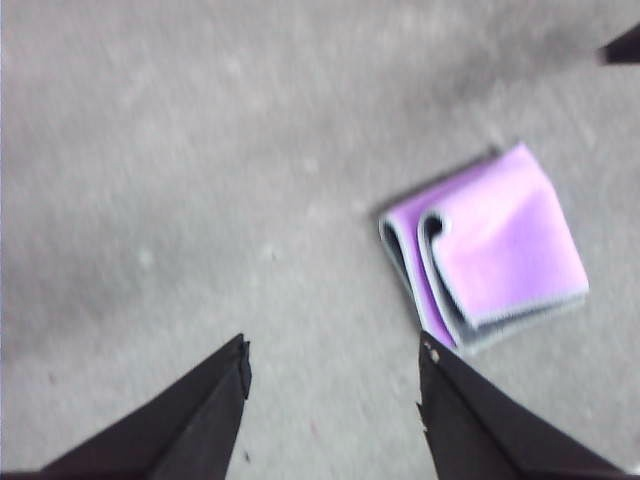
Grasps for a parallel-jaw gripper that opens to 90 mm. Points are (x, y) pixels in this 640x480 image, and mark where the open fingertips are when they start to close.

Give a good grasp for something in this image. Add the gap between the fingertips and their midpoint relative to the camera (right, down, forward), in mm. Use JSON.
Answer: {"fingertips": [[419, 178], [468, 258]], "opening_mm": 66, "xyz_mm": [79, -15, 321]}

